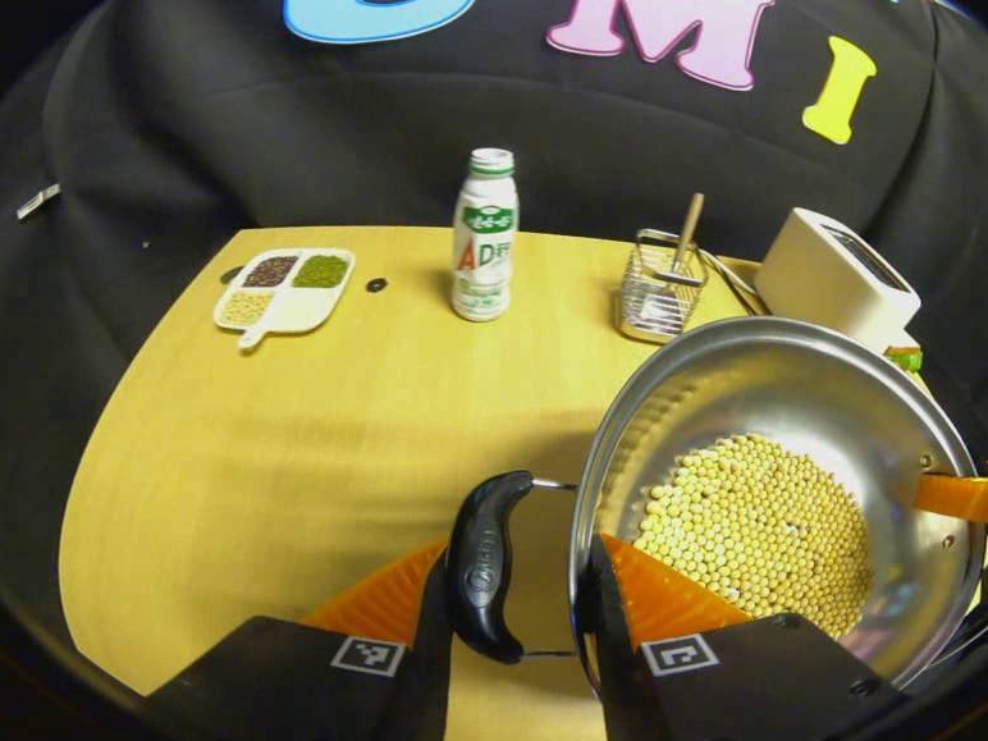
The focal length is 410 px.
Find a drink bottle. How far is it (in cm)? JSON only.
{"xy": [484, 241], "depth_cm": 38.1}
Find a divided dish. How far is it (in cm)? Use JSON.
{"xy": [283, 288], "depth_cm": 43.4}
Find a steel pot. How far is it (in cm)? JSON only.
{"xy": [790, 398], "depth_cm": 22.7}
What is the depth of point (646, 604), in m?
0.087
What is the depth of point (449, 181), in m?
0.615
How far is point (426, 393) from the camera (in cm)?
37.9
